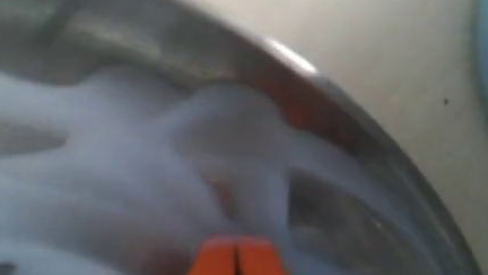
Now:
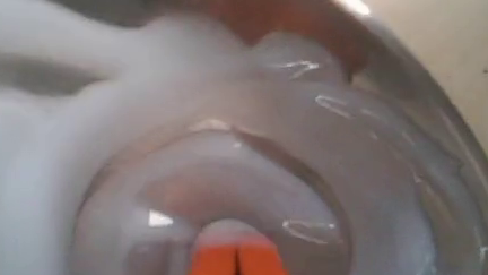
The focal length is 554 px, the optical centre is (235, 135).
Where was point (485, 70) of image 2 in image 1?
[445, 100]
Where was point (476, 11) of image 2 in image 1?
[430, 42]
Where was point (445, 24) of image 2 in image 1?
[397, 57]
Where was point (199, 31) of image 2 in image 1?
[136, 84]
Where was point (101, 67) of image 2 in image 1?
[39, 126]
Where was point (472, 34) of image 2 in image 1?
[428, 65]
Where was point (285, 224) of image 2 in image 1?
out of view
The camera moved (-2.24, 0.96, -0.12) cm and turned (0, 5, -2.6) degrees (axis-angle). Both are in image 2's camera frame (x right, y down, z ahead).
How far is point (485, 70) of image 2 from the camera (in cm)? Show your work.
Match in image 1: (445, 100)
Lens distortion: small
Corrected for the turn = (445, 100) rotated by (0, -5, 2.6) degrees = (393, 109)
Disparity in x = 393 - 485 = -92 px
Pixels from centre = 393 - 235 = 158 px
Depth = (focal length · move right - pixels from centre · move ahead) / disparity = (554 · (-2.24) - 158 · (-0.12)) / (-92) = (-1240.96 - (-18.96)) / (-92) = -1222 / (-92) = 13.3 cm
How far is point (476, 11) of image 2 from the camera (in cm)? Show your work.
Match in image 1: (430, 42)
Lens distortion: small
Corrected for the turn = (430, 42) rotated by (0, -5, 2.6) degrees = (381, 52)
Disparity in x = 381 - 476 = -95 px
Pixels from centre = 381 - 235 = 146 px
Depth = (focal length · move right - pixels from centre · move ahead) / disparity = (554 · (-2.24) - 146 · (-0.12)) / (-95) = (-1240.96 - (-17.52)) / (-95) = -1223.44 / (-95) = 12.9 cm
